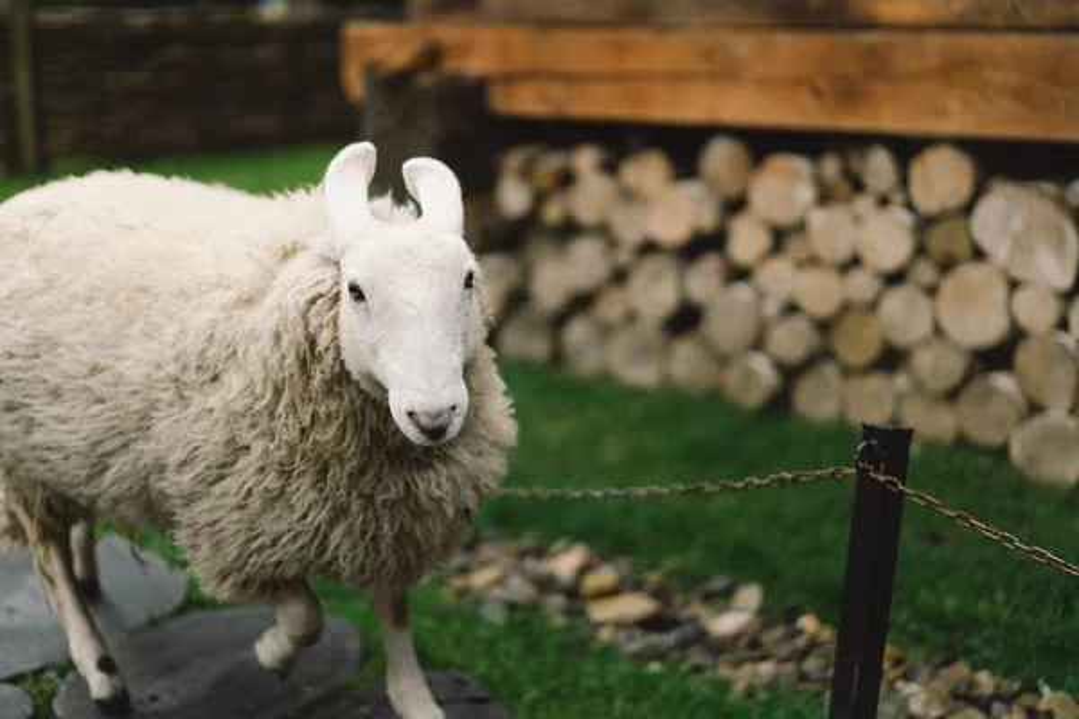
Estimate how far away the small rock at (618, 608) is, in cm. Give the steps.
Opposite edges: (587, 617), (658, 601)
Real size ≈ 23.7 cm
Size in pixels = √((658 - 587)² + (617 - 601)²) = 73 px
Focal length ≈ 1180 px
Depth = focal length × real size / size in pixels = 1180 × 23.7 / 73 = 383.1 cm
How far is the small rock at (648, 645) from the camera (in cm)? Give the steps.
Opposite edges: (622, 649), (674, 643)
Real size ≈ 16.0 cm
Size in pixels = √((674 - 622)² + (649 - 643)²) = 52 px
Depth = focal length × real size / size in pixels = 1180 × 16.0 / 52 = 363.1 cm
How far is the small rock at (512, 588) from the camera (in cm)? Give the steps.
Opposite edges: (487, 593), (538, 593)
Real size ≈ 17.4 cm
Size in pixels = 538 - 487 = 51 px
Depth = focal length × real size / size in pixels = 1180 × 17.4 / 51 = 402.6 cm
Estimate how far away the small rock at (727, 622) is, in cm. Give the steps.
Opposite edges: (708, 634), (754, 612)
Real size ≈ 16.1 cm
Size in pixels = √((754 - 708)² + (634 - 612)²) = 51 px
Depth = focal length × real size / size in pixels = 1180 × 16.1 / 51 = 372.5 cm
